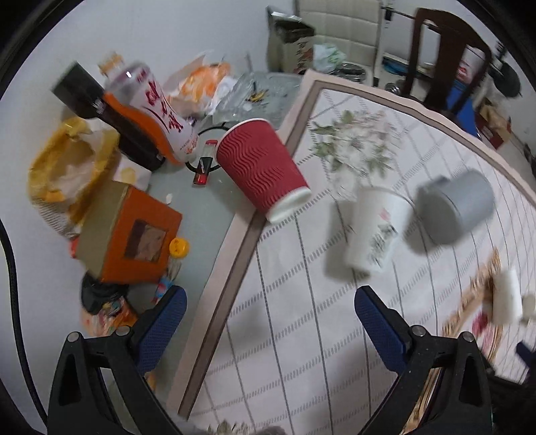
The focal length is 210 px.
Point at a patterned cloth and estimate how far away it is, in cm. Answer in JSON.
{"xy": [296, 363], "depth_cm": 23.0}
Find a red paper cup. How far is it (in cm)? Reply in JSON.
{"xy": [252, 153], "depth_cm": 23.2}
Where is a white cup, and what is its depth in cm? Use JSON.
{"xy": [382, 213], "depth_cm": 20.2}
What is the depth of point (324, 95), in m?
0.329
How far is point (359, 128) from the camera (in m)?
0.299
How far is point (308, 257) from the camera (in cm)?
26.5
